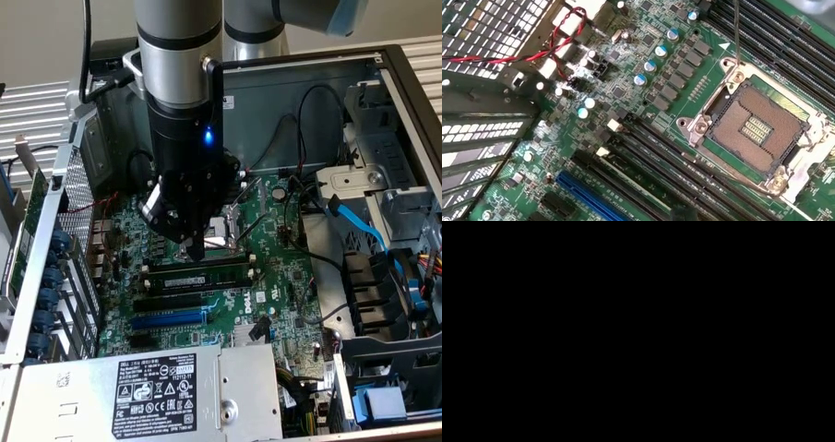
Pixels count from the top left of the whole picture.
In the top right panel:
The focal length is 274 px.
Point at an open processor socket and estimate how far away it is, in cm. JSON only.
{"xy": [758, 126], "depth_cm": 20.5}
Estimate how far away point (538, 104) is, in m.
0.216
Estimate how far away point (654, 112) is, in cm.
21.0
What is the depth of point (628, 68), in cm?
21.1
